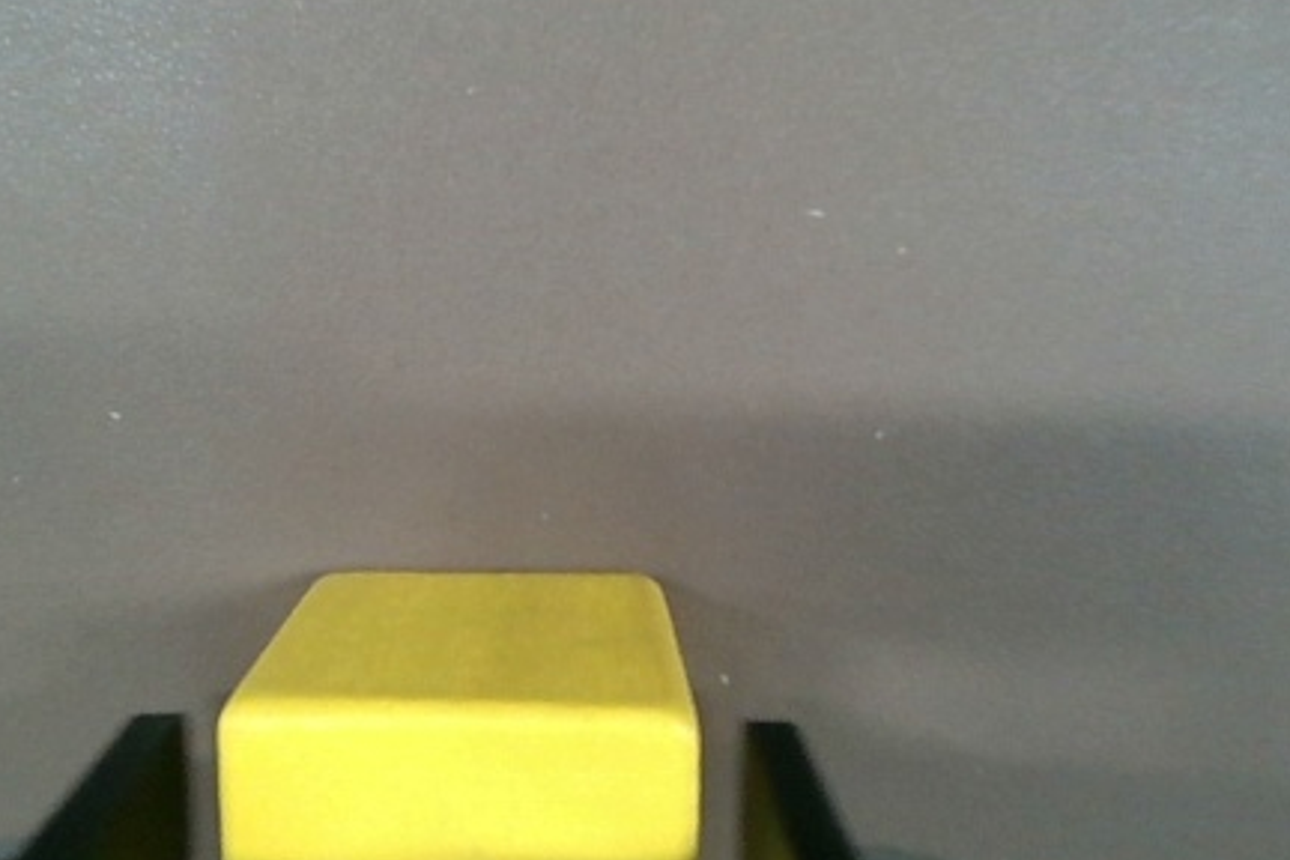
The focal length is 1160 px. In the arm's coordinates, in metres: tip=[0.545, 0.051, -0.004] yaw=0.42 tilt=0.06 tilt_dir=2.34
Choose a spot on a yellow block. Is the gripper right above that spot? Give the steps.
Yellow block: pixel (461, 748)
Where the gripper would land: (474, 768)
Error right in the picture ≈ 0.003 m
Error up in the picture ≈ 0.022 m
Picture right, in the arm's axes = (cos(yaw), sin(yaw)) = (cos(0.42), sin(0.42)) = (0.913, 0.408)
Picture up, in the arm's axes = (-sin(yaw), cos(yaw)) = (-0.408, 0.913)
Move = error right × picture right + error up × picture up = 0.003 × (0.913, 0.408) + 0.022 × (-0.408, 0.913) = (-0.006, 0.021) m
Goal = tip + move = (0.545, 0.051) + (-0.006, 0.021) = (0.539, 0.072) m
Distance to move = √((-0.006)² + 0.021²) = 0.022 m
Lined up (within 0.02 m)? 0.022 ≥ 0.02, so no
